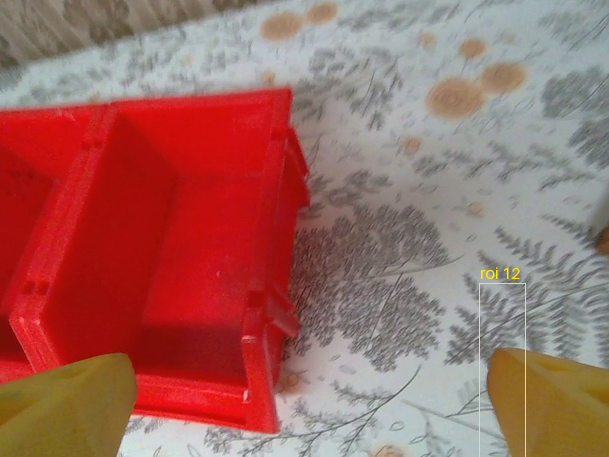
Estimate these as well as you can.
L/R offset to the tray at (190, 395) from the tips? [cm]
6.0 centimetres left.
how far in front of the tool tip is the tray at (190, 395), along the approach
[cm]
Roughly 6.4 centimetres ahead of the tips.
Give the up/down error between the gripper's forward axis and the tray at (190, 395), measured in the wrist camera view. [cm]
Jog 8.4 centimetres down.
